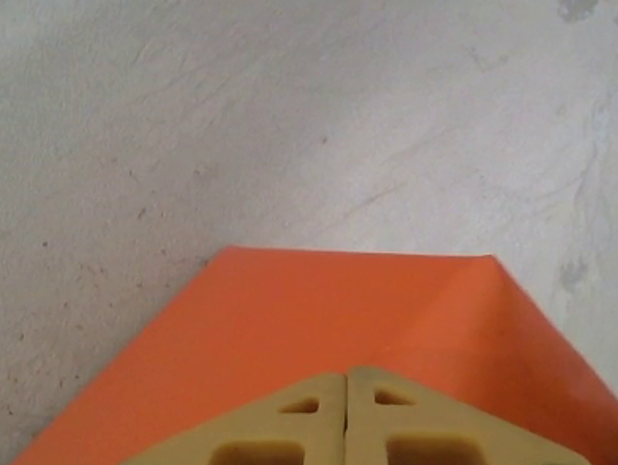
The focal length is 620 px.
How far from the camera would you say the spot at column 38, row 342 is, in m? 0.224 m
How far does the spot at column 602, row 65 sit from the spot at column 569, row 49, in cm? 3.0 cm
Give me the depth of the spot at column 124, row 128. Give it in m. 0.237 m
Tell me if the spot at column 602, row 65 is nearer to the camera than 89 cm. Yep
